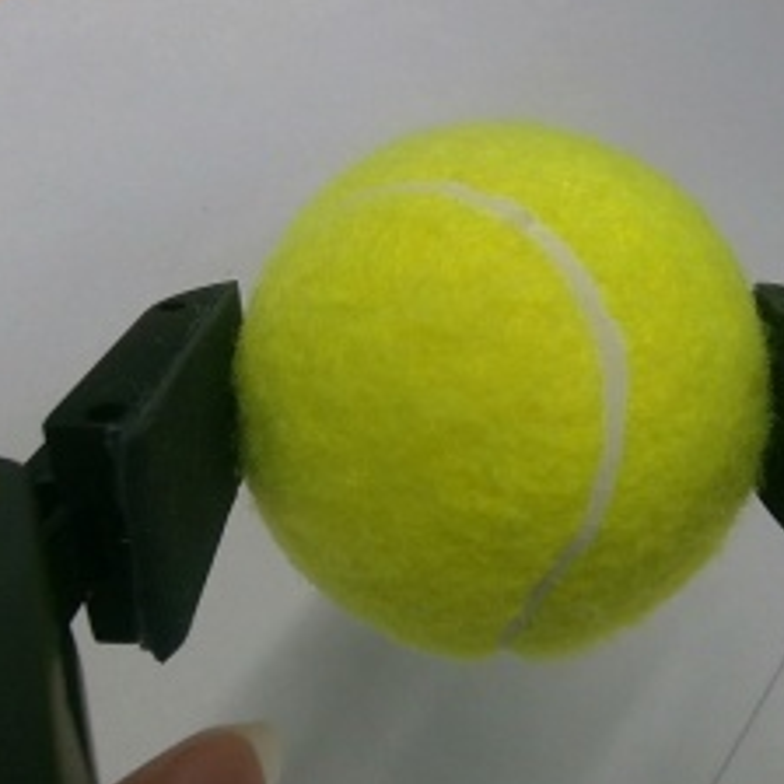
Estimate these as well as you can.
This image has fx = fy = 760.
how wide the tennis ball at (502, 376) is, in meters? 0.066 m
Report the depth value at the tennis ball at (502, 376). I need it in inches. 3.1 in or so.
